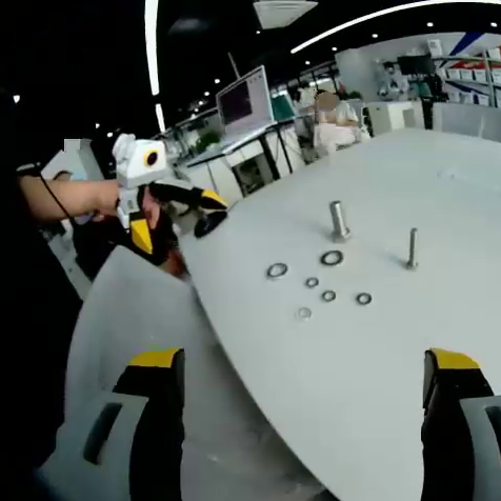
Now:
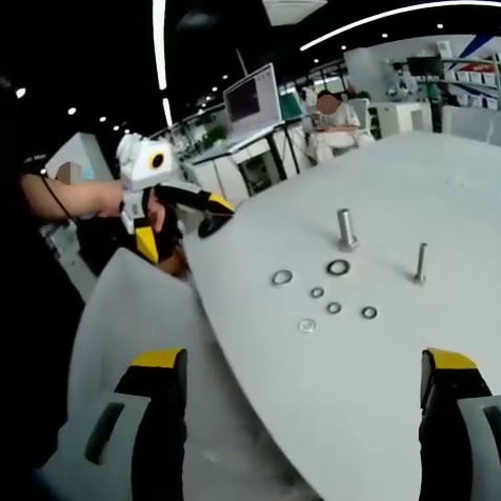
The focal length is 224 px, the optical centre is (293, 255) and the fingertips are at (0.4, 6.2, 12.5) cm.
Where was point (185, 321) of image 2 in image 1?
[184, 317]
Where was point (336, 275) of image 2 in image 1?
[329, 265]
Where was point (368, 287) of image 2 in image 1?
[362, 276]
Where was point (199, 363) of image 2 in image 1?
[198, 361]
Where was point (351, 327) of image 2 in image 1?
[346, 315]
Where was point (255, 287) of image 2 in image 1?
[251, 281]
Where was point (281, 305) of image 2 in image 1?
[277, 297]
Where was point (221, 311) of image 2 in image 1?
[219, 307]
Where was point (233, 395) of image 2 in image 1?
[235, 392]
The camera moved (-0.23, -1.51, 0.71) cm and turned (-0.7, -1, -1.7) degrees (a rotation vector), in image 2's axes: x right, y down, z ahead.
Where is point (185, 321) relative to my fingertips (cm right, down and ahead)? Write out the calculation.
In image 1: (184, 317)
Lens distortion: too large to triangulate
Estimated depth: about 31.3 cm
Right of the camera: about -17.0 cm
Down from the camera: about 10.5 cm
From the fingertips = (right, down, depth) - fingertips = (-17.0, 10.5, 31.3) - (0.4, 6.2, 12.5) = (-17.4, 4.3, 18.8) cm
Between the fingers? no
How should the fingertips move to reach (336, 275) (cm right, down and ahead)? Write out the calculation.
In image 1: (329, 265)
Lens distortion: too large to triangulate
Estimated depth: about 31.3 cm
Right of the camera = (x - centre x) * depth / focal length = (336 - 293) * 31.3 / 224 = 6.0 cm
Down from the camera = (y - centre y) * depth / focal length = (275 - 255) * 31.3 / 224 = 2.8 cm
From the fingertips = (right, down, depth) - fingertips = (6.0, 2.8, 31.3) - (0.4, 6.2, 12.5) = (5.6, -3.4, 18.8) cm
Between the fingers? no
